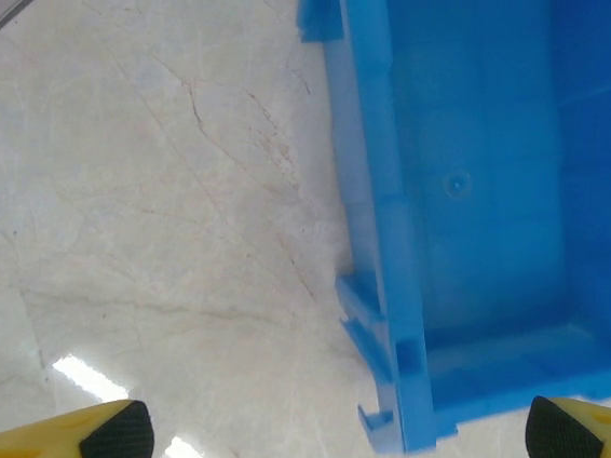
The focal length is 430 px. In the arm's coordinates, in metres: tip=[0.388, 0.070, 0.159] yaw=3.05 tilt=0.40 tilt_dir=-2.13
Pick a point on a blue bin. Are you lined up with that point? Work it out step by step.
Blue bin: pixel (510, 132)
Spot straight below the gripper: (286, 300)
Gap right in the image ≈ 0.126 m
Gap up in the image ≈ 0.092 m
Image right, in the arm's axes = (cos(yaw), sin(yaw)) = (cos(3.05), sin(3.05)) = (-0.996, 0.091)
Image up, in the arm's axes = (-sin(yaw), cos(yaw)) = (-0.091, -0.996)
Move = gap right × image right + gap up × image up = 0.126 × (-0.996, 0.091) + 0.092 × (-0.091, -0.996) = (-0.134, -0.080) m
New position = tip + move = (0.388, 0.070) + (-0.134, -0.080) = (0.254, -0.010) m
Distance to move = √((-0.134)² + (-0.080)²) = 0.156 m
Lined up (within 0.02 m)? 0.156 ≥ 0.02, so no
